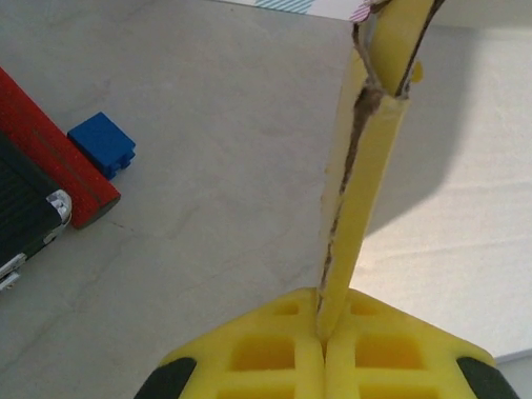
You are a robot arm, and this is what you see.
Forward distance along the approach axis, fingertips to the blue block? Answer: around 22 centimetres
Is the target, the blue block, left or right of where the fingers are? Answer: left
